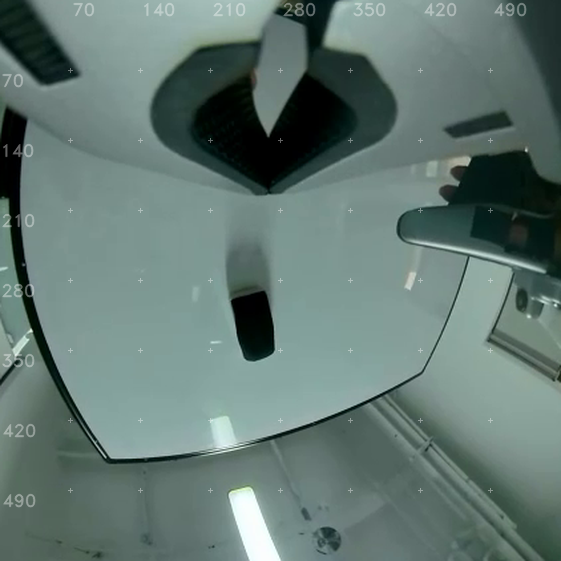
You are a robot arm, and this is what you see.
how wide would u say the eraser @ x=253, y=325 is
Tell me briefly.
The eraser @ x=253, y=325 is roughly 2.2 in across.
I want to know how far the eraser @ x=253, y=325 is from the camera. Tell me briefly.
The camera is separated from the eraser @ x=253, y=325 by 11.0 in.
